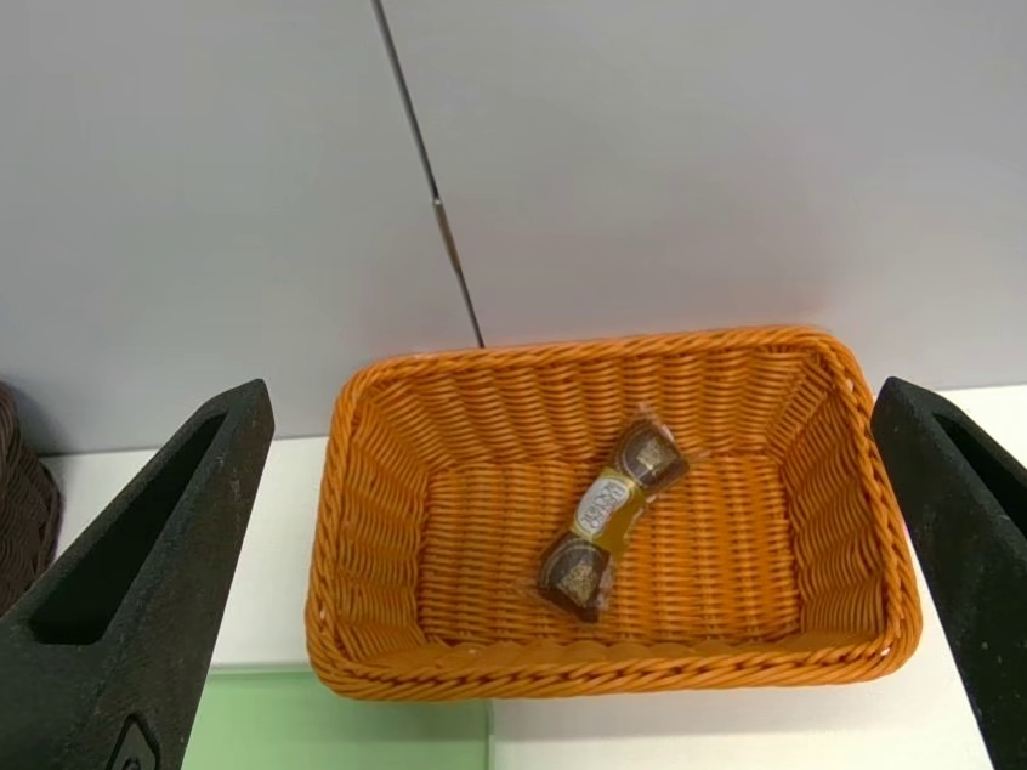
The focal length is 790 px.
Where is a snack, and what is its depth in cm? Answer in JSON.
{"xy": [648, 465], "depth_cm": 45.0}
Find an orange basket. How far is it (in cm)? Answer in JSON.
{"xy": [762, 599], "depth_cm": 44.6}
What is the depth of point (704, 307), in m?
0.437
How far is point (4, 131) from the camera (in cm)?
34.0
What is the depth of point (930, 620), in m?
0.440
